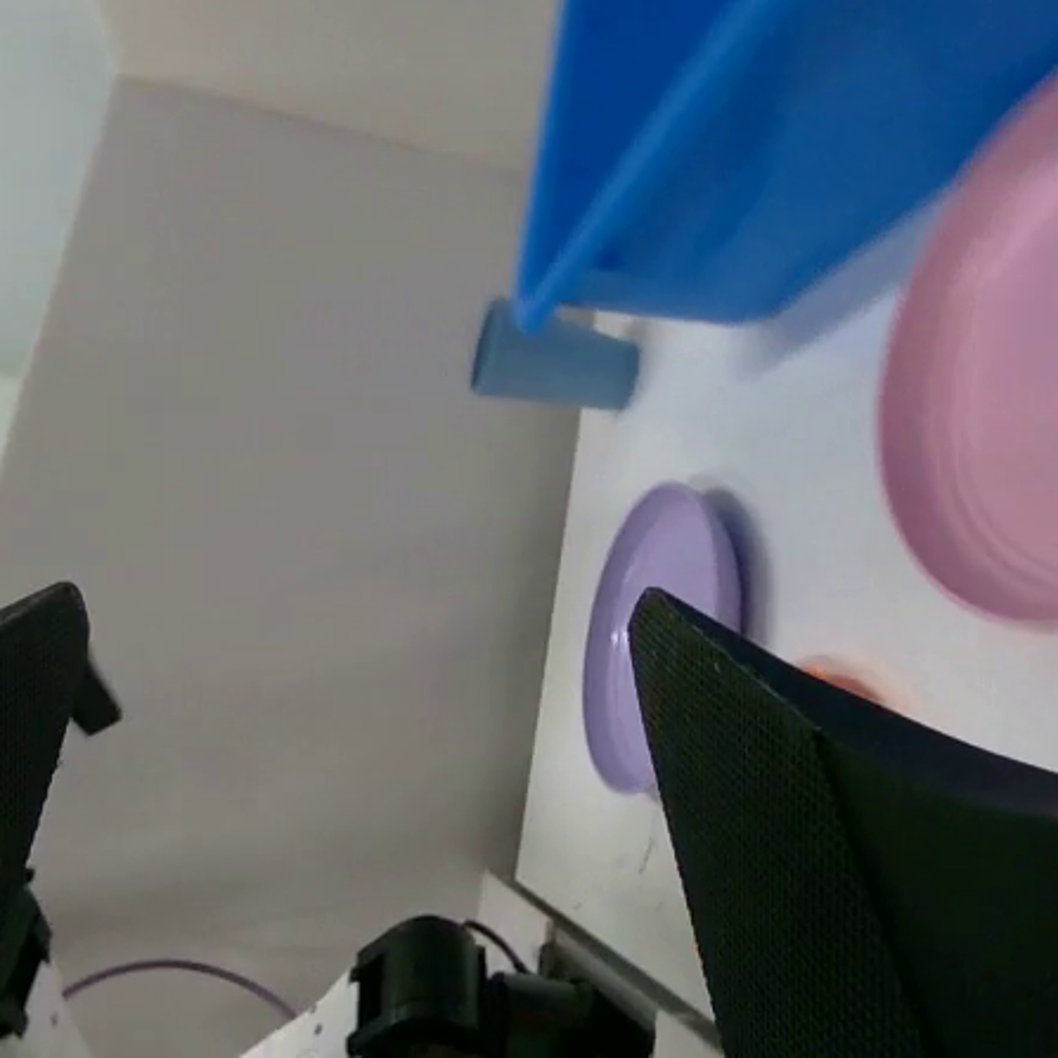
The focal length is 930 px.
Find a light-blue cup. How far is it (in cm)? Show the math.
Position in the image: (569, 365)
Endpoints: (545, 401), (568, 322)
Span in the image = sqrt((568 - 545)^2 + (401 - 322)^2) = 82 px
Actual span ≈ 6.8 cm
Depth = focal length * actual span / span in the image = 930 * 6.8 / 82 = 77.1 cm
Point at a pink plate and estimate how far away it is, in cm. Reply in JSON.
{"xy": [1004, 384], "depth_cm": 32.9}
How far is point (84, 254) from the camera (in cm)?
95.6
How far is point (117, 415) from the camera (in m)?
0.93
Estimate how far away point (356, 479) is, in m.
0.94
